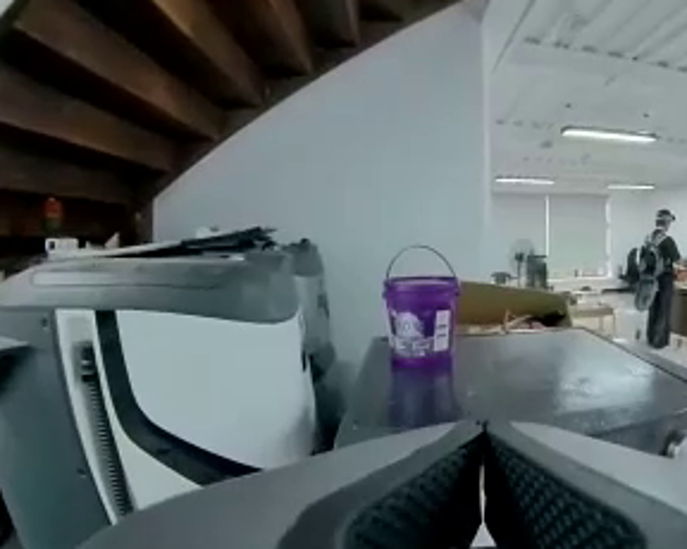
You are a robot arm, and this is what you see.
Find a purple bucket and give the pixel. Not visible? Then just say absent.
[423, 311]
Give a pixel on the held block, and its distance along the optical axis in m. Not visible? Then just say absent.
absent
